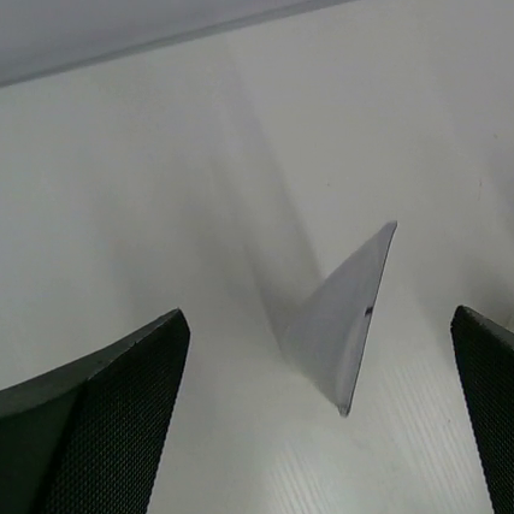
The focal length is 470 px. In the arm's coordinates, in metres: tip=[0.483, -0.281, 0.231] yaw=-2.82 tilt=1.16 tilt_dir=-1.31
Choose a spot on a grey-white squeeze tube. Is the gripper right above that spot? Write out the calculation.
Grey-white squeeze tube: pixel (324, 340)
Where the gripper would land: (285, 362)
Offset right in the image ≈ 0.011 m
Offset up in the image ≈ 0.001 m
Image right, in the arm's axes = (cos(yaw), sin(yaw)) = (cos(-2.82), sin(-2.82)) = (-0.949, -0.316)
Image up, in the arm's axes = (-sin(yaw), cos(yaw)) = (0.316, -0.949)
Move = offset right × image right + offset up × image up = 0.011 × (-0.949, -0.316) + 0.001 × (0.316, -0.949) = (-0.010, -0.004) m
Target = tip + move = (0.483, -0.281) + (-0.010, -0.004) = (0.473, -0.285) m
Distance to move = √((-0.010)² + (-0.004)²) = 0.011 m
Lined up (within 0.02 m)? 0.011 < 0.02, so yes
